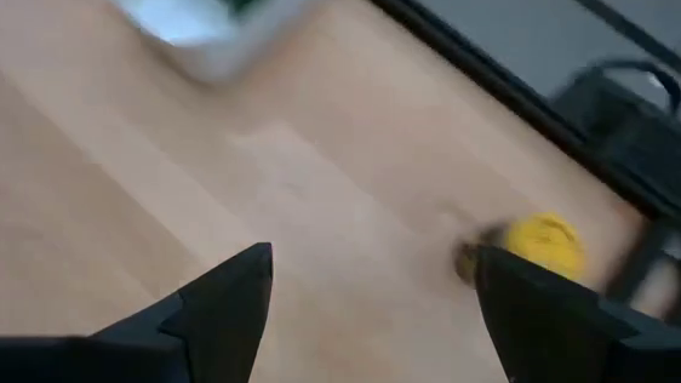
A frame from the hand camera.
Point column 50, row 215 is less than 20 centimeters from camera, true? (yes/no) no
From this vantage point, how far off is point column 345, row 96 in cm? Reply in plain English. Point column 345, row 96 sits 38.1 centimeters from the camera.
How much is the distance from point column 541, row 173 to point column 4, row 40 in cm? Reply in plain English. Between point column 541, row 173 and point column 4, row 40, the distance is 53.3 centimeters.
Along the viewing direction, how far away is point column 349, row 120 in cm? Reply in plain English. From where the picture was taken, point column 349, row 120 is about 37.5 centimeters away.
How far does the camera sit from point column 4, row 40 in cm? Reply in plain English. The distance from the camera to point column 4, row 40 is 37.2 centimeters.
